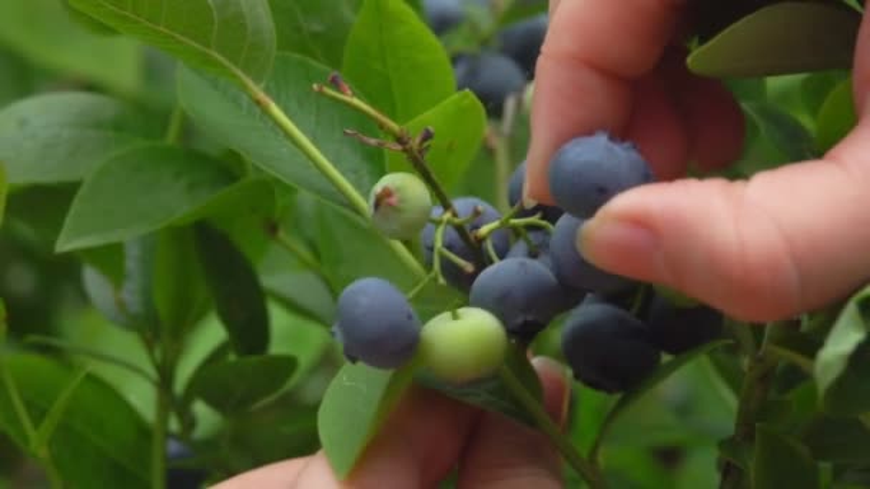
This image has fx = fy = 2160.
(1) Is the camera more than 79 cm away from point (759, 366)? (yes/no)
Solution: No
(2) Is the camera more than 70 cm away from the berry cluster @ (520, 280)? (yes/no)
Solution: No
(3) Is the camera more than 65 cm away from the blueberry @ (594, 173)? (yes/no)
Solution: No
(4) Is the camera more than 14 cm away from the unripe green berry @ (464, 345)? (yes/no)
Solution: Yes
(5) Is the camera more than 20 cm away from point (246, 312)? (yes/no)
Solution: Yes
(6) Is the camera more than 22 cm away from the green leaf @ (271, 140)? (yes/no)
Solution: Yes
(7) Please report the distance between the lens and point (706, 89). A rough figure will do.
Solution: 35 cm
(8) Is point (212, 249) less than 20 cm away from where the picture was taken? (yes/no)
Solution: No
